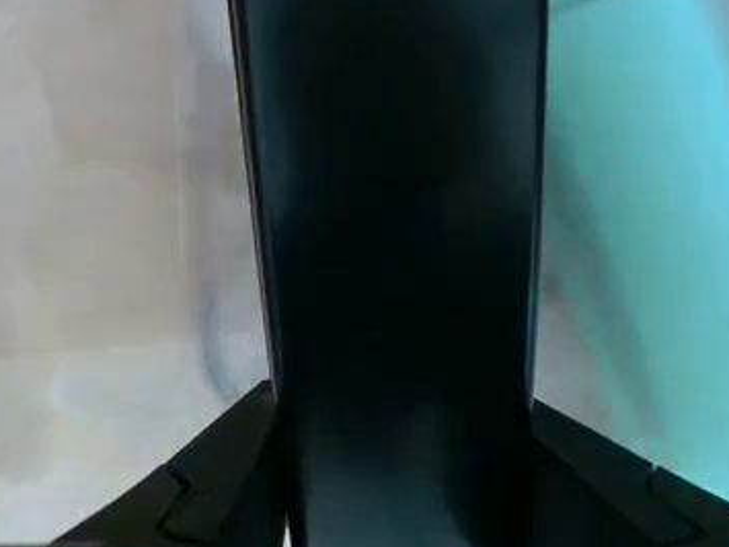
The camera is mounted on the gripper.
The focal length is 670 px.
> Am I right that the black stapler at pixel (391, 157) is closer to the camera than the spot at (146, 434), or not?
yes
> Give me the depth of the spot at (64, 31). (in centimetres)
14.2 centimetres
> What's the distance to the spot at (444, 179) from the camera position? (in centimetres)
7.0 centimetres
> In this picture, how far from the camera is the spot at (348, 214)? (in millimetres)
71 millimetres
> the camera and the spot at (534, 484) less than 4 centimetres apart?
no
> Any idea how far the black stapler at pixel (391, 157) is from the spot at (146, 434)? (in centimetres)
15.1 centimetres
